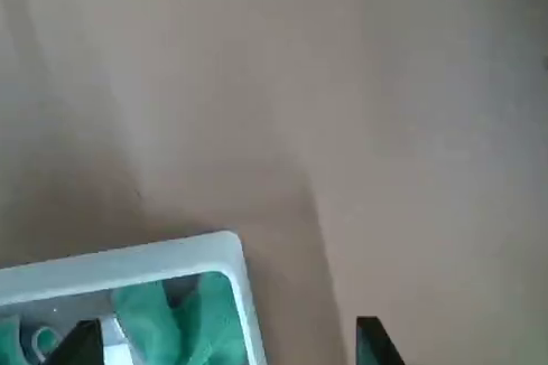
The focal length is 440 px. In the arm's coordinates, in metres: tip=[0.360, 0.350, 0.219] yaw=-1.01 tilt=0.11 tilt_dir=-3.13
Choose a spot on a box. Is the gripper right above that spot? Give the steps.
Box: at (66, 280)
Going straight down, the gripper lands at: (262, 180)
Error right in the image ≈ -0.139 m
Error up in the image ≈ -0.056 m
Image right, in the arm's axes = (cos(yaw), sin(yaw)) = (cos(-1.01), sin(-1.01)) = (0.532, -0.847)
Image up, in the arm's axes = (-sin(yaw), cos(yaw)) = (0.847, 0.532)
Move = error right × image right + error up × image up = -0.139 × (0.532, -0.847) + (-0.056) × (0.847, 0.532) = (-0.121, 0.088) m
New position = tip + move = (0.360, 0.350) + (-0.121, 0.088) = (0.239, 0.438) m
Length of the move = √((-0.121)² + 0.088²) = 0.150 m
Lined up (within 0.02 m)? 0.150 ≥ 0.02, so no
